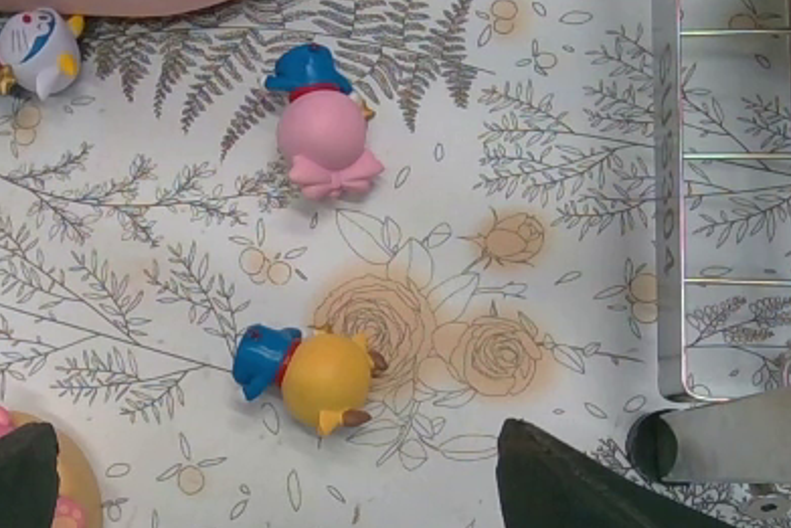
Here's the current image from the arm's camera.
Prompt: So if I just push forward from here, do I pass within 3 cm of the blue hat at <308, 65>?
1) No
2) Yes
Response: 2

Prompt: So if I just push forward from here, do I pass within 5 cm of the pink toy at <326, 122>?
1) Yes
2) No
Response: 1

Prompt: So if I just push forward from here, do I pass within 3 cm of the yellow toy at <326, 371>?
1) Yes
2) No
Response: 2

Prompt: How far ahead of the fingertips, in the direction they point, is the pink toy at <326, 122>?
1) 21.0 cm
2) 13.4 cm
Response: 2

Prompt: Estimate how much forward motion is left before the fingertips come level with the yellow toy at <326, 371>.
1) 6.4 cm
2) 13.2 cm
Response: 1

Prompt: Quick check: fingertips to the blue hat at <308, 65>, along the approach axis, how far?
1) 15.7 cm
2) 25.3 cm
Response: 1

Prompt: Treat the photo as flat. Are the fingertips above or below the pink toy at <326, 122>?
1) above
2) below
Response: 2

